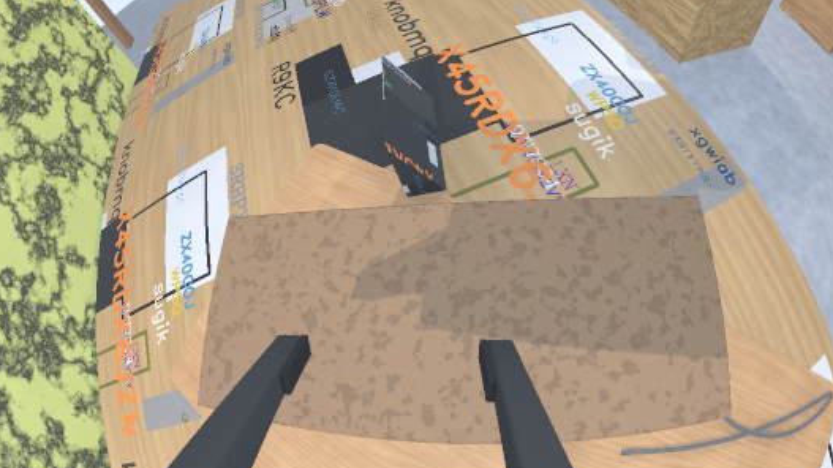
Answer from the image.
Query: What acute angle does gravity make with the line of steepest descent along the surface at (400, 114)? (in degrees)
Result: approx. 26 deg
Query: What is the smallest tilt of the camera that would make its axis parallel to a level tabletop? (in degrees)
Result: approx. 63 deg
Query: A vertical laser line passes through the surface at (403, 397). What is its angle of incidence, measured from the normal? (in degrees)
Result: approx. 0 deg
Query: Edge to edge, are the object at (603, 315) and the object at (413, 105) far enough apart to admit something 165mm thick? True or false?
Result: false
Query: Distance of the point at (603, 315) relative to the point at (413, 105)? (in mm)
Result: approx. 222mm
